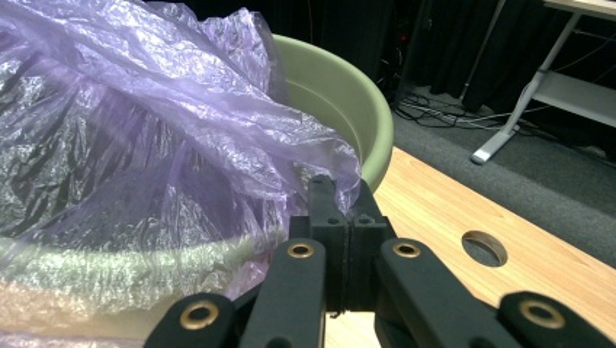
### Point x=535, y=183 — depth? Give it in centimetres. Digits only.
146.3

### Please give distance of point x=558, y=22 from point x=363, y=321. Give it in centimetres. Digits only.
187.8

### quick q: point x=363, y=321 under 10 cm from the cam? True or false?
false

